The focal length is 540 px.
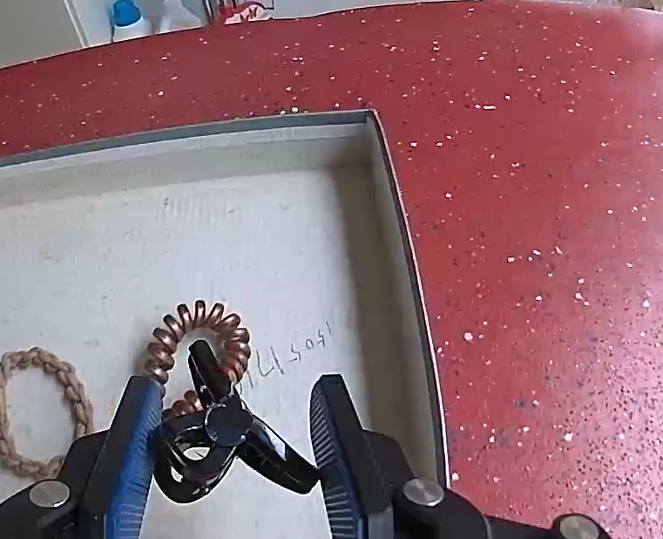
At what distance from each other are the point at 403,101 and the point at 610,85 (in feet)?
0.485

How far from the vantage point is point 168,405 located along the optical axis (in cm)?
19.4

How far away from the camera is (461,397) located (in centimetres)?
20.3

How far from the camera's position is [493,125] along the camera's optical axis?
0.288m

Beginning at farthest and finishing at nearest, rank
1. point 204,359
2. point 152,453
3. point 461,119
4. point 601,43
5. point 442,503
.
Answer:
point 601,43, point 461,119, point 204,359, point 152,453, point 442,503

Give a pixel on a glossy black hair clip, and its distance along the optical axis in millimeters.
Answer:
(226,440), 111 millimeters

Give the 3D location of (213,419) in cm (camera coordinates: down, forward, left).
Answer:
(3.3, 11.2, 2.5)

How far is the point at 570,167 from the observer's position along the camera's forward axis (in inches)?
10.60

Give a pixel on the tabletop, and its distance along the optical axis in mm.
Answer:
(596,230), 245 mm

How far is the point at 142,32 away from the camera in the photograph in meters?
1.012

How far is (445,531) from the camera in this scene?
0.070 m

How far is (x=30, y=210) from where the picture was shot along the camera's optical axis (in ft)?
0.854

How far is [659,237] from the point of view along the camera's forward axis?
24.1 cm

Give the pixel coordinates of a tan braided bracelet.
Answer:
(38,413)

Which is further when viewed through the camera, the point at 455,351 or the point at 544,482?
the point at 455,351

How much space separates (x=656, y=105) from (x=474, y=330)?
22.1 cm

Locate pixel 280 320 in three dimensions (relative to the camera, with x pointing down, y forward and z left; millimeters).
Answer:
(21, 219, 21)

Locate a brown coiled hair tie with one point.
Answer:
(199,339)

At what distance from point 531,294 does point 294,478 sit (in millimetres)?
149

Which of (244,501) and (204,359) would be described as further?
(244,501)

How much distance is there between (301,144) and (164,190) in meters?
0.075

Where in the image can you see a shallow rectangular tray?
(387,221)
